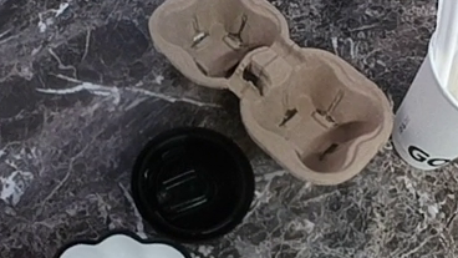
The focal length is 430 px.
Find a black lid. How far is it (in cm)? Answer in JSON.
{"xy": [193, 183], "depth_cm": 31.9}
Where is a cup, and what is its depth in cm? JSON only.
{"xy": [437, 129], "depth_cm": 28.5}
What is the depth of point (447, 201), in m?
0.334
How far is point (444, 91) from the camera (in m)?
0.252
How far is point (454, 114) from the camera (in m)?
0.256
